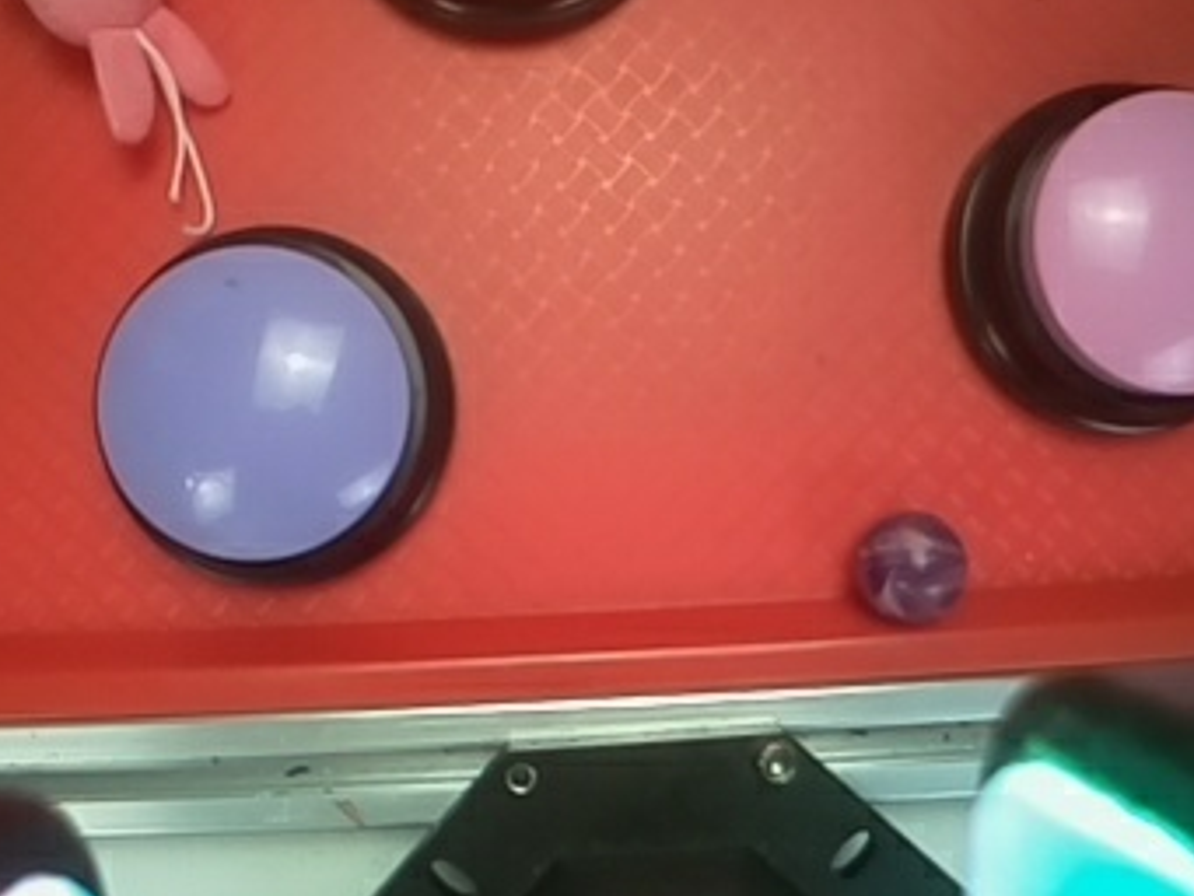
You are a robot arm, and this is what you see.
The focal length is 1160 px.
If the gripper drifted off the ball and ended up over the pink button at (1167, 243), which way did it drift, right or left?

right

Were the wrist camera rolled upside down about its lens axis, would the ball show up to the right or left of the pink button at (1167, 243)?

right

